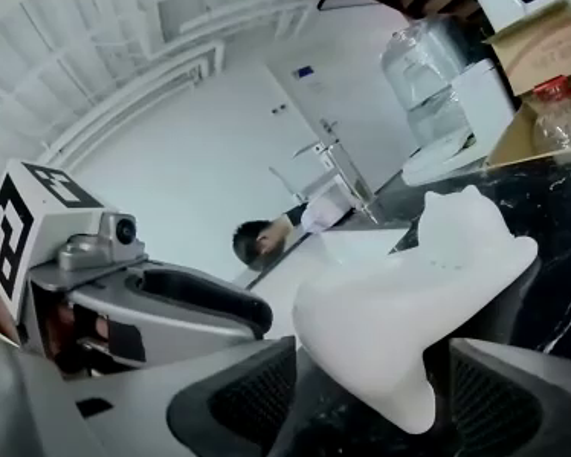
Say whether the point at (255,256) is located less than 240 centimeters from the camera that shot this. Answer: Yep.
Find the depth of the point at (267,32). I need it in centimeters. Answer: 247.3 centimeters.
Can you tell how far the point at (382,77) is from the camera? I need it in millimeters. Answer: 2757 millimeters.
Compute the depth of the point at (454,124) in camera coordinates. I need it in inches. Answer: 41.0 inches.
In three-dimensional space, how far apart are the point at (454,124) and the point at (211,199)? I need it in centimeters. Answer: 221.1 centimeters.
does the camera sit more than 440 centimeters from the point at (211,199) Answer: Nope.
